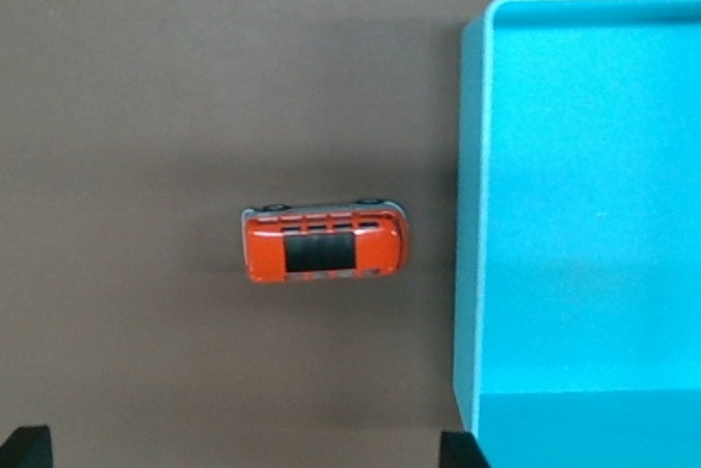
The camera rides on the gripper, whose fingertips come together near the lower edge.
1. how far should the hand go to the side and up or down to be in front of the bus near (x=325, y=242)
right: 0.035 meters, up: 0.002 meters
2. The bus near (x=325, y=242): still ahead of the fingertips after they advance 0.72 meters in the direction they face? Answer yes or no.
no
